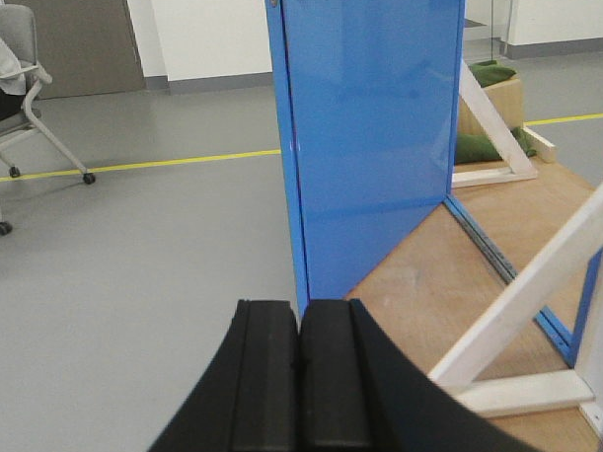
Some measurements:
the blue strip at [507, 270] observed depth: 152 cm
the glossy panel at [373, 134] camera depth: 138 cm
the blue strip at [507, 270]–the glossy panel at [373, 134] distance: 60 cm
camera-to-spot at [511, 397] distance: 110 cm
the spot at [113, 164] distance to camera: 272 cm
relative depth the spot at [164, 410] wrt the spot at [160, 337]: -23 cm
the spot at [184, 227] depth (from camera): 204 cm
